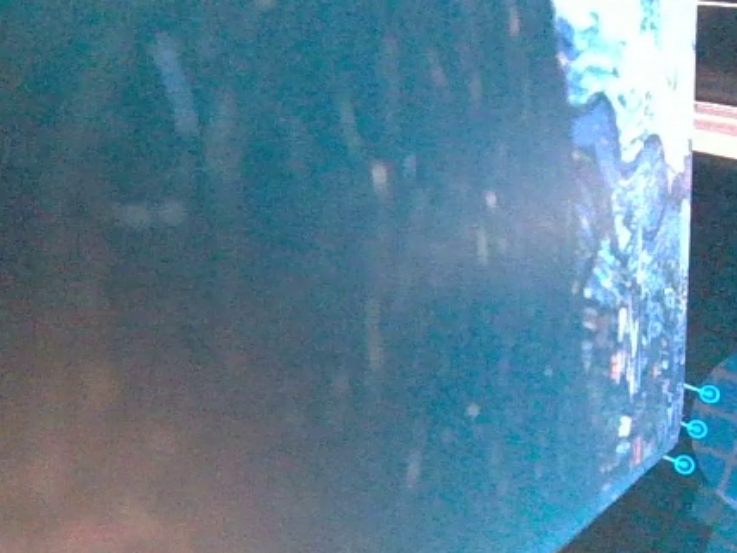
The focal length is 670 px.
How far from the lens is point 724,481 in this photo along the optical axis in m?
0.64

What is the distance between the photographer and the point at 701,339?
0.69 metres

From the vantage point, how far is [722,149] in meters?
0.73

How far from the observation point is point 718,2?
1.950ft

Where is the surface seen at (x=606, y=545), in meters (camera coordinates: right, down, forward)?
(0.232, 0.262, 0.657)

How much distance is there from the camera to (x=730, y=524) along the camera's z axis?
24.72 inches

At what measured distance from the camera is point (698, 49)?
0.66 metres

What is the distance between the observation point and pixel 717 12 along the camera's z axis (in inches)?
23.85

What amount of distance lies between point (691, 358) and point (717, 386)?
35 mm

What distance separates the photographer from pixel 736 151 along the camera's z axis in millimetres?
721

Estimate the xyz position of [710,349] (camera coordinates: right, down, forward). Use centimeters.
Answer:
(34.2, 7.4, 68.4)

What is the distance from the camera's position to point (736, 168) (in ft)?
2.40

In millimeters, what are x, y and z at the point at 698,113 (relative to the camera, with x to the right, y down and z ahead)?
(352, -174, 732)
